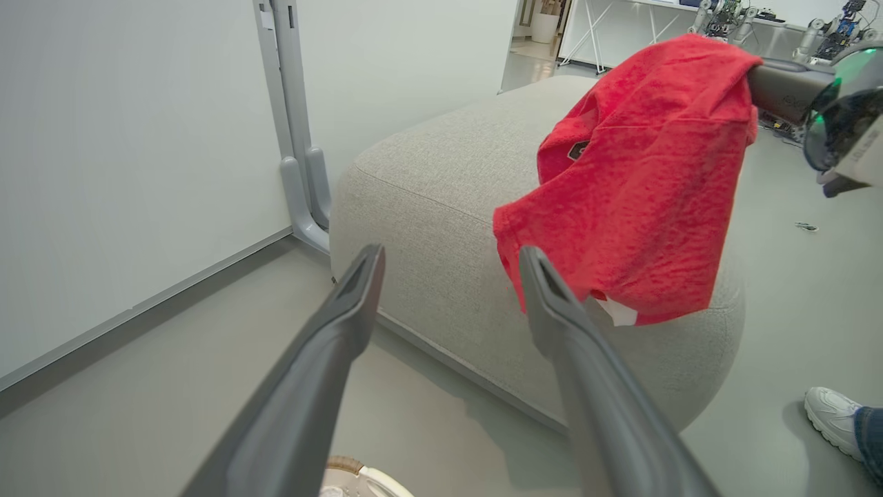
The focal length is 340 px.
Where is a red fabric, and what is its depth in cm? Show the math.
Location: (623, 216)
Edges: (591, 294), (661, 43)
Span in the image = sqrt((661 - 591)**2 + (294 - 43)**2) = 261 px
Real span ~ 16.3 cm
Distance from the camera = focal length * real span / span in the image = 340 * 16.3 / 261 = 21.2 cm
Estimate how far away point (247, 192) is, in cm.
64.3
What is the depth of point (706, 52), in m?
0.19
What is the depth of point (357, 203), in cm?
47.6
